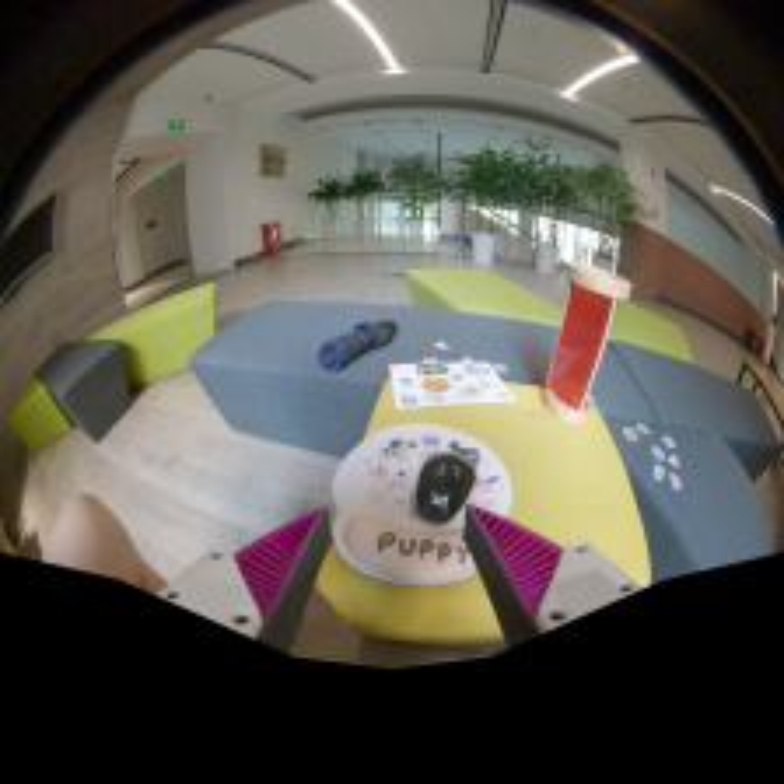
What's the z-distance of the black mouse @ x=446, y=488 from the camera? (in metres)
about 0.317 metres

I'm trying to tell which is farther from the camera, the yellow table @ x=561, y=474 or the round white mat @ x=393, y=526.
the yellow table

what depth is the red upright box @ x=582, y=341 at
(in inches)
about 16.0 inches

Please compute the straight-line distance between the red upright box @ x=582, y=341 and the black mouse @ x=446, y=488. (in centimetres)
about 31.2 centimetres

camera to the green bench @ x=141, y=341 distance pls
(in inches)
about 45.8 inches

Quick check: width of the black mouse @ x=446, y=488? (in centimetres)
about 5.9 centimetres

